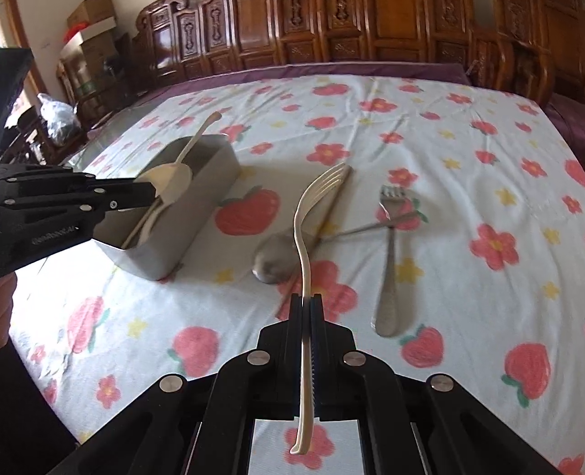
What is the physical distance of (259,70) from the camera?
1.18m

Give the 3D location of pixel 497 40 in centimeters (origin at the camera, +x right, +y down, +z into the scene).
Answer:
(52.3, -51.5, 43.7)

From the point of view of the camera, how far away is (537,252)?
20.2cm

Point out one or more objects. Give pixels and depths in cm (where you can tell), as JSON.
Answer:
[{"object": "cream plastic fork", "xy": [299, 222]}, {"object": "steel fork", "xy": [391, 255], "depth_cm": 24.4}]

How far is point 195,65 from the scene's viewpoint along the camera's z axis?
138.5 cm

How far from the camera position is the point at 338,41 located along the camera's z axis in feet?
3.41

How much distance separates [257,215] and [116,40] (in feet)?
7.43

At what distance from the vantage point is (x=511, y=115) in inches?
14.88

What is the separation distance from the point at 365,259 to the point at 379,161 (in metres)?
0.16

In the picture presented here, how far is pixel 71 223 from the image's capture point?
108 mm

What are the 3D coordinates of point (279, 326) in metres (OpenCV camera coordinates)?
(-0.005, 0.033, 0.101)

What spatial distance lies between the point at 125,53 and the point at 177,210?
2.17m

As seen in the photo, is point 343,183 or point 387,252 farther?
point 343,183

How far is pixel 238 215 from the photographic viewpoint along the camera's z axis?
0.32m

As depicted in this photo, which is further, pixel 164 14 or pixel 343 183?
pixel 164 14

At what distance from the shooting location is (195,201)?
0.998ft

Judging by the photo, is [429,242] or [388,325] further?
[429,242]

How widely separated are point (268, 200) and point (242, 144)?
0.538 feet
